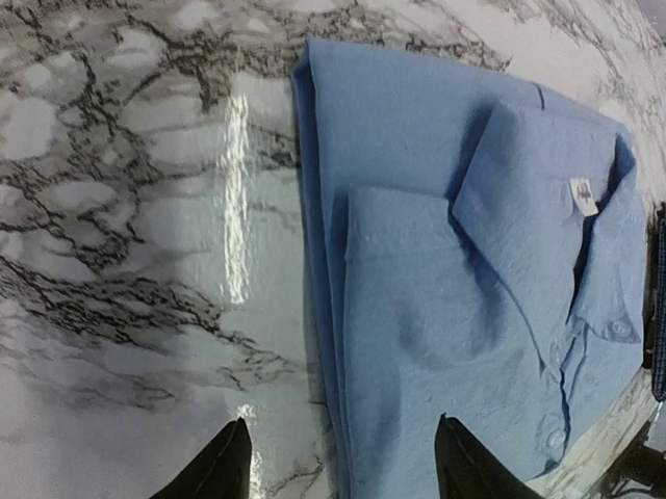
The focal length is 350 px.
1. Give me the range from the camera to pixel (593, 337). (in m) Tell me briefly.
Pixel (593, 337) appears at a camera distance of 0.160 meters.
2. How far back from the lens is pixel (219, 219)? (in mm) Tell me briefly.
Seen from the camera, pixel (219, 219) lies at a depth of 107 millimeters.
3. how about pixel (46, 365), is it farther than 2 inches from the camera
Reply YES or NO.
YES
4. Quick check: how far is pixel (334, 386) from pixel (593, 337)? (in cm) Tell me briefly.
Taking depth into account, pixel (334, 386) and pixel (593, 337) are 15.0 centimeters apart.
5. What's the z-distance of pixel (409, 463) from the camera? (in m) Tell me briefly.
Along the camera's viewing axis, pixel (409, 463) is 0.118 meters out.
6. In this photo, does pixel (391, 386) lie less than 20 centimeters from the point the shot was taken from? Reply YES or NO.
YES
